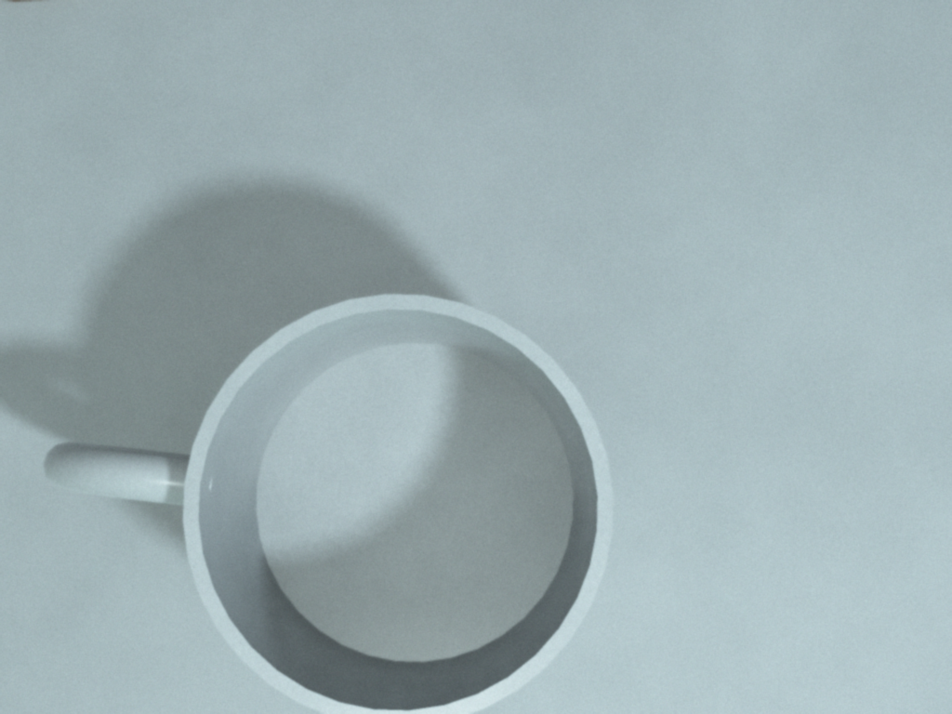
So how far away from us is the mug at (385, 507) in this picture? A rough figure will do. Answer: Approximately 344 millimeters.
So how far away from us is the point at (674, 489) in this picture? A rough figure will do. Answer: Approximately 348 millimeters.
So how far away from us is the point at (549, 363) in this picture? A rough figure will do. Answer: Approximately 275 millimeters.
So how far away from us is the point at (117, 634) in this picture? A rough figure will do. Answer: Approximately 345 millimeters.
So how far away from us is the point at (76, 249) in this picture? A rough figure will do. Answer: Approximately 353 millimeters.
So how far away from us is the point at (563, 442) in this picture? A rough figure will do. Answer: Approximately 337 millimeters.
